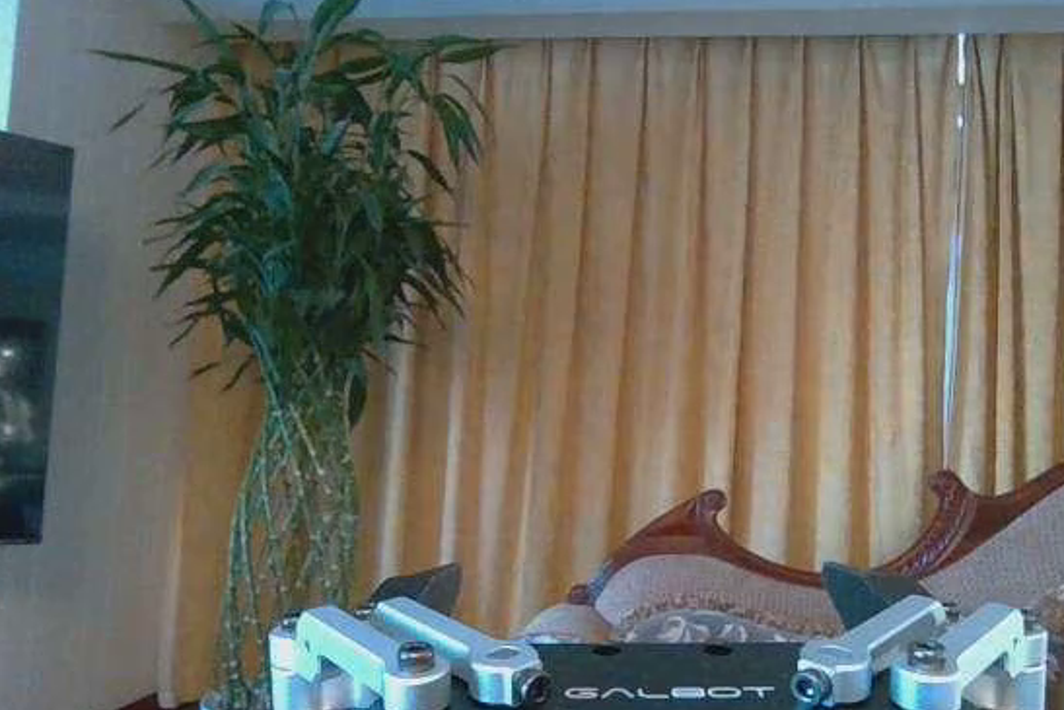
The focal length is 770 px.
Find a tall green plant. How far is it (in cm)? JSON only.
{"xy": [306, 244], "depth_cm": 179.0}
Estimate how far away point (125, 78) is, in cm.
227.1
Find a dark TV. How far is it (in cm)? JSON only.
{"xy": [26, 176], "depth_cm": 175.6}
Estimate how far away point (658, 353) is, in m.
2.454
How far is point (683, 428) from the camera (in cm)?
242.6
